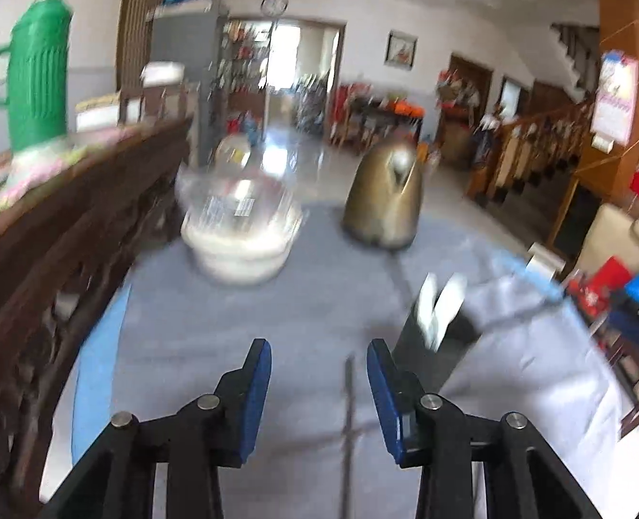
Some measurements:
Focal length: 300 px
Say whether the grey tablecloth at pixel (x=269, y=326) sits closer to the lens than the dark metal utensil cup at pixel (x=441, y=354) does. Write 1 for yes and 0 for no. 0
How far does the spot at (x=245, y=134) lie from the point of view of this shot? About 145.1 inches from the camera.
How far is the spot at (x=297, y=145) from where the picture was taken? The depth is 159.3 inches.
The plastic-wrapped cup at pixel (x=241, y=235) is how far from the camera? Around 15.0 inches.
